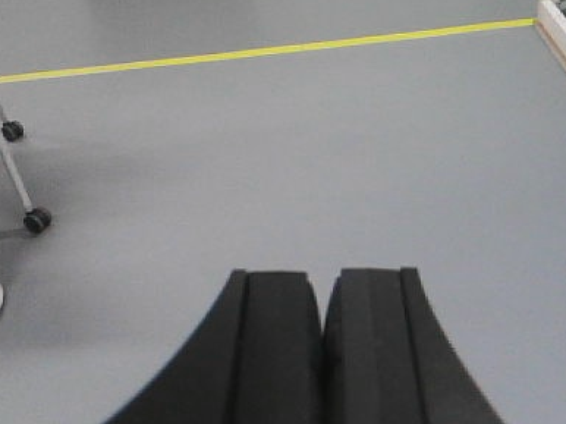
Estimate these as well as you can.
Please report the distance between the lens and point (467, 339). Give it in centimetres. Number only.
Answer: 127.9
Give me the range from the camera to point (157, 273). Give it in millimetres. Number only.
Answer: 1558
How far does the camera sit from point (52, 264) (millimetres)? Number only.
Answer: 1641
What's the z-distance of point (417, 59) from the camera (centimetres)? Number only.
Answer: 217.1
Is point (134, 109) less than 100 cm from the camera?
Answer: No
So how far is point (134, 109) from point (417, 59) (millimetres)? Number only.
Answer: 870
